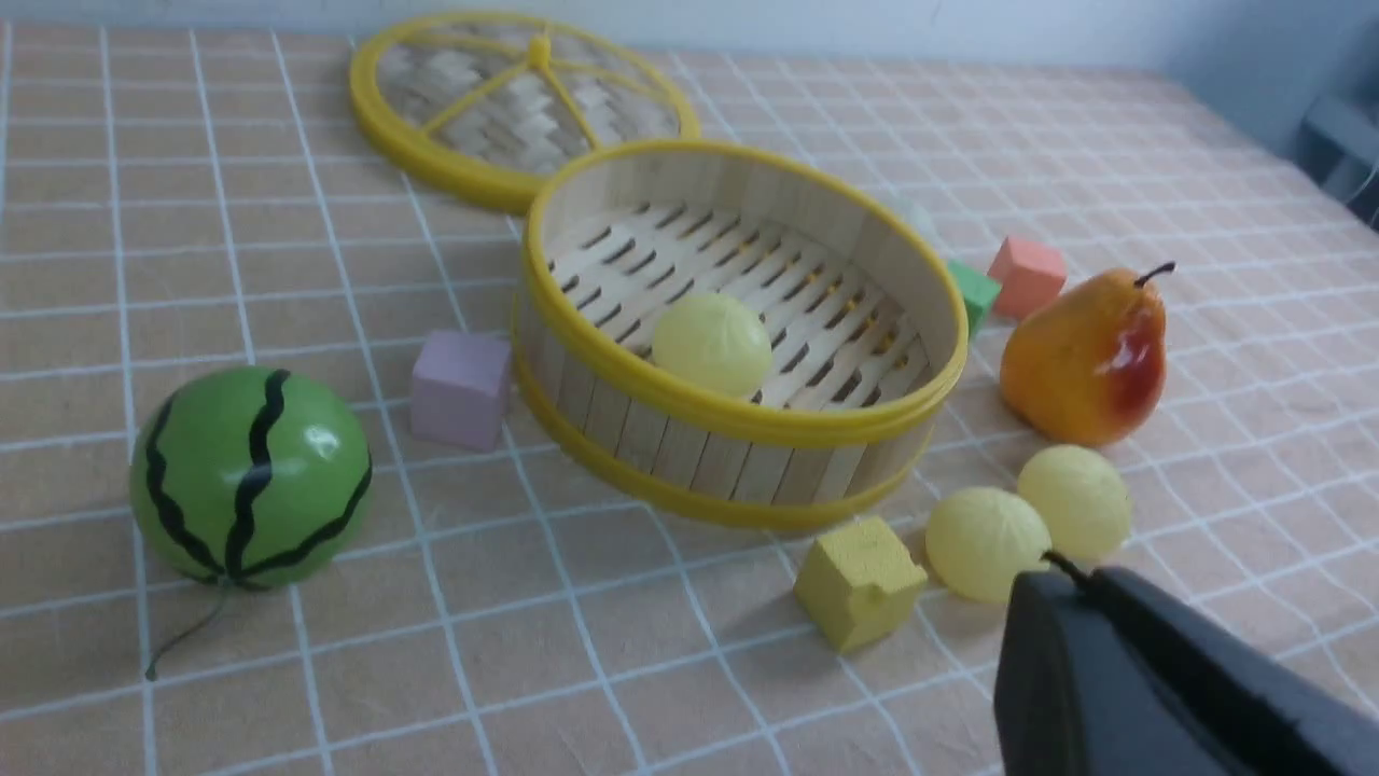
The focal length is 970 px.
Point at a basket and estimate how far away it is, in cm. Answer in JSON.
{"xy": [668, 219], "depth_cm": 55.4}
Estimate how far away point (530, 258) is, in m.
0.429
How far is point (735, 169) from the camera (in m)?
0.551
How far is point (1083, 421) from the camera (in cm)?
50.3
